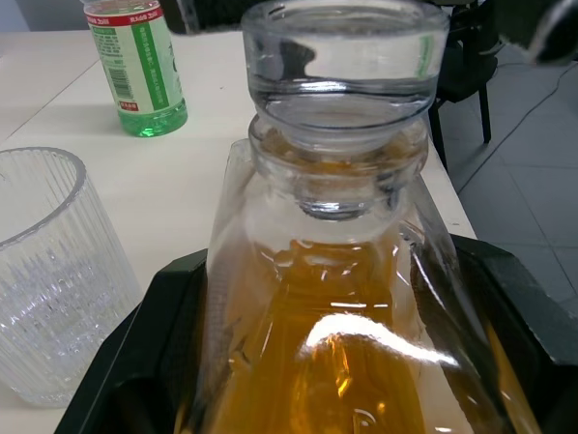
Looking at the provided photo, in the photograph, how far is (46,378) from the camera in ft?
0.517

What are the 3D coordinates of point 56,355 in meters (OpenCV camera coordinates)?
(-0.092, 0.055, 0.150)

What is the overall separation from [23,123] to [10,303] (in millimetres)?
343

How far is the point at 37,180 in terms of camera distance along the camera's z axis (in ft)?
0.534

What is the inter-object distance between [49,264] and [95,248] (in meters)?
0.019

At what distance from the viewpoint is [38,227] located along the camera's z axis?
12.3 cm

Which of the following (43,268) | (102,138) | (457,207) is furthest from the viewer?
(102,138)

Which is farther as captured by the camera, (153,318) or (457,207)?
(457,207)

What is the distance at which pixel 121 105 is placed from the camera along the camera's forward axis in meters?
0.347

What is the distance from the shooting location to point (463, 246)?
0.079 metres

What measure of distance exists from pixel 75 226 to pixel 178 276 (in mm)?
87

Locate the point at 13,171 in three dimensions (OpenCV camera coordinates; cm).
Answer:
(-11.6, -1.9, 15.9)

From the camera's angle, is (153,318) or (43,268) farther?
(43,268)

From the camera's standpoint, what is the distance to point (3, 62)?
1.742ft

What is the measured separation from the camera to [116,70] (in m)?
0.320

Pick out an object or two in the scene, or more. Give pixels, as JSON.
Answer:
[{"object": "yellow-orange liquid", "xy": [337, 391]}]

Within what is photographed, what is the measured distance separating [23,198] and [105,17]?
0.651ft

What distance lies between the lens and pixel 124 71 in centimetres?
31.9
